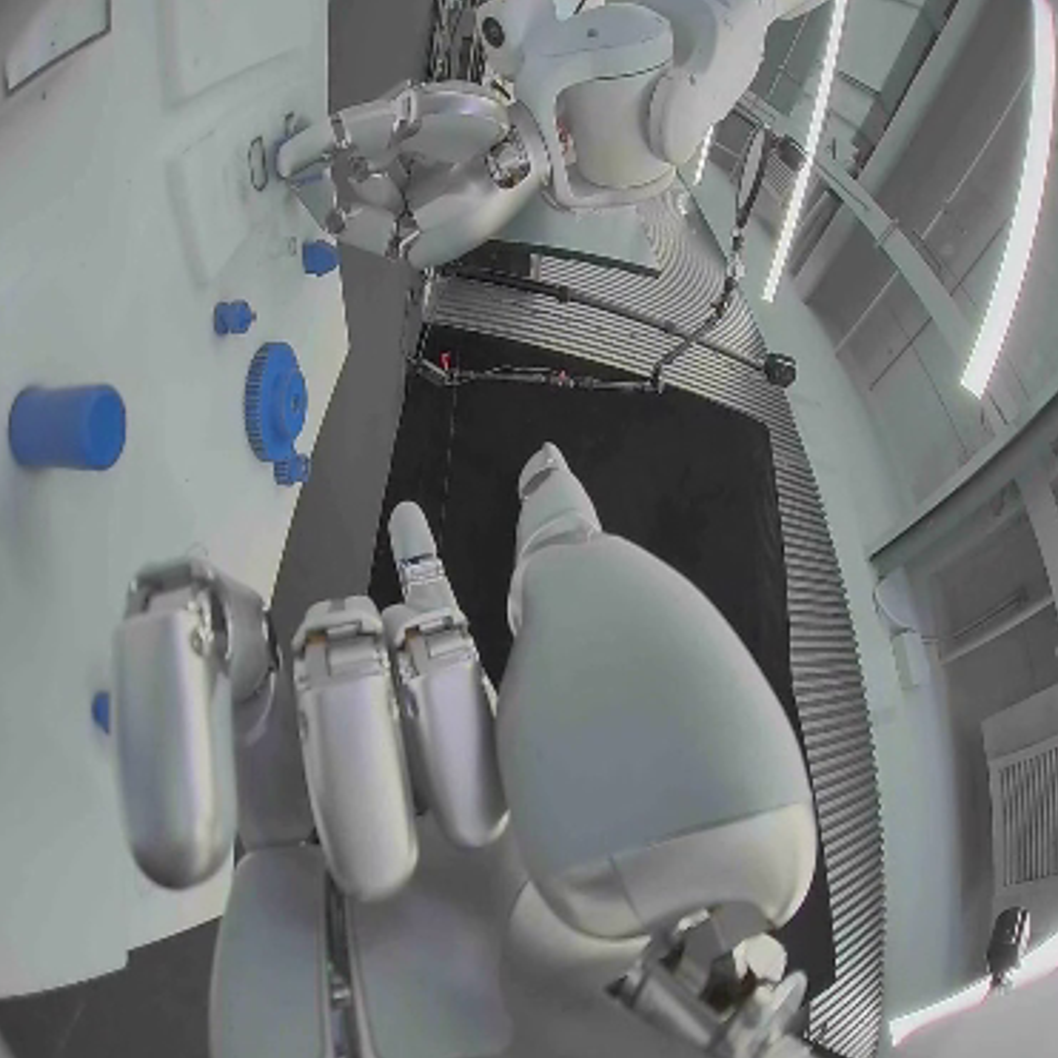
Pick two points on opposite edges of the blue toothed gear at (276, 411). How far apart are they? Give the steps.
Physical span ≈ 7.5 cm
Edge pixels: (274, 343), (279, 480)
Span in the image = √((279 − 274)² + (480 − 343)²) = 137 px
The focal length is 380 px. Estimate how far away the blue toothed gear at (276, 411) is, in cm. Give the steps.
Depth = focal length × physical span ÷ span in the image = 380 × 7.5 ÷ 137 = 20.8 cm
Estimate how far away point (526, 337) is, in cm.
109.4
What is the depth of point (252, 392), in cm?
17.6
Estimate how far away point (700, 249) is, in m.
2.235
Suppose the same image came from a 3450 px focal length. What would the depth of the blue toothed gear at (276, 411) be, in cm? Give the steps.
Depth = focal length × physical span ÷ span in the image = 3450 × 7.5 ÷ 137 = 188.9 cm
